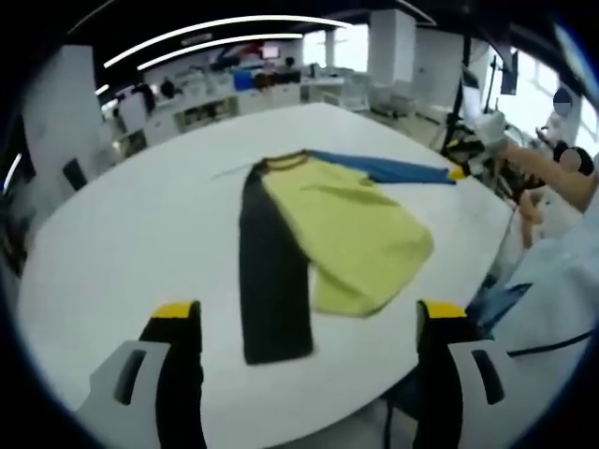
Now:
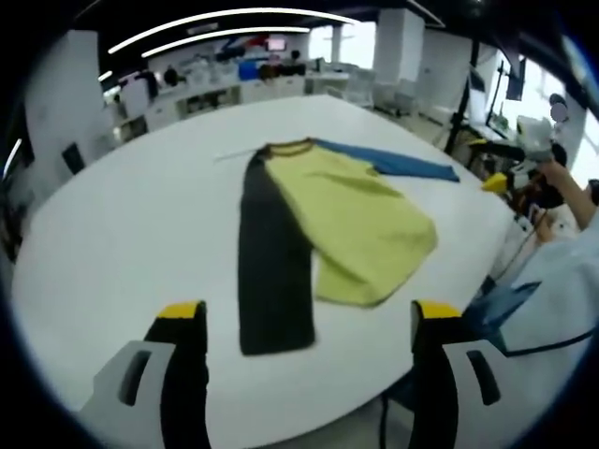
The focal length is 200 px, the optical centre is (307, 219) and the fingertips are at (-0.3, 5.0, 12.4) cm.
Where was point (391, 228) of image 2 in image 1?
[386, 238]
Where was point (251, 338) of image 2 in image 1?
[254, 348]
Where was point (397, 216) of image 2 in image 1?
[392, 226]
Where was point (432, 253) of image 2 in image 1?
[428, 261]
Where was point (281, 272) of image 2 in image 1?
[279, 286]
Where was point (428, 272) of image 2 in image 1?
[424, 279]
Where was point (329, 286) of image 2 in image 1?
[326, 298]
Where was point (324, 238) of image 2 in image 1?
[320, 251]
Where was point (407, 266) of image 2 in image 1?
[403, 275]
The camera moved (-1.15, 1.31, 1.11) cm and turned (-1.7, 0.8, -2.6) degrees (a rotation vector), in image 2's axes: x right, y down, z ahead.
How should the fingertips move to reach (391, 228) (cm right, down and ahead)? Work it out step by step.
Same point in image 1: (386, 238)
Lens distortion: small
With the camera's turn undone = (386, 238) rotated by (1.7, -0.8, 2.6) degrees = (382, 235)
Disparity in x = 382 − 391 = -9 px, too small to triangulate
Estimated depth ≈ 30.9 cm
Right of the camera ≈ 14.0 cm
Down from the camera ≈ 1.6 cm
From the fingertips = (right, down, depth) − fingertips = (14.0, 1.6, 30.9) − (-0.3, 5.0, 12.4) = (14.3, -3.4, 18.5) cm
Between the fingers? no
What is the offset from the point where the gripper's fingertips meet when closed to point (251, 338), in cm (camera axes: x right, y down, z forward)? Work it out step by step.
Same point in image 1: (254, 348)
Lens distortion: too large to triangulate
Estimated depth ≈ 19.3 cm
Right of the camera ≈ -6.4 cm
Down from the camera ≈ 13.8 cm
From the fingertips = (right, down, depth) − fingertips = (-6.4, 13.8, 19.3) − (-0.3, 5.0, 12.4) = (-6.1, 8.8, 6.9) cm
Between the fingers? no
